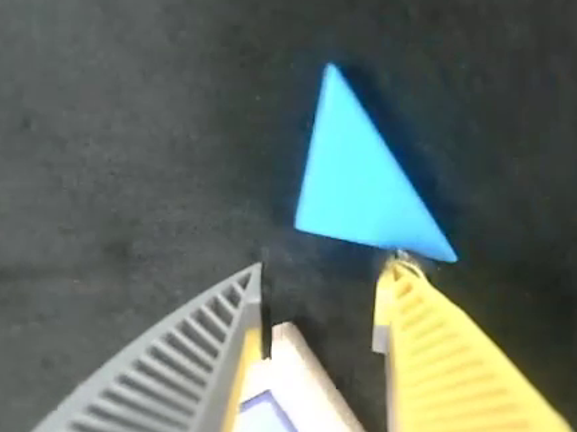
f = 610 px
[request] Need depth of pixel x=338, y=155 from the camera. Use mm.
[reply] Close to 113mm.
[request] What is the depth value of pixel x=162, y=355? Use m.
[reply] Pixel x=162, y=355 sits about 0.099m away.
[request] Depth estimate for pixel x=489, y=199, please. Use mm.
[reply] It's roughly 115mm from the lens.
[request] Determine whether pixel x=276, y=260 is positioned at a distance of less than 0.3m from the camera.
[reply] Yep
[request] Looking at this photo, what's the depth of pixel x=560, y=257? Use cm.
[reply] 11.9cm or so.
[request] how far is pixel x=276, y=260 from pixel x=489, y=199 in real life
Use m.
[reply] Around 0.043m, point to point.
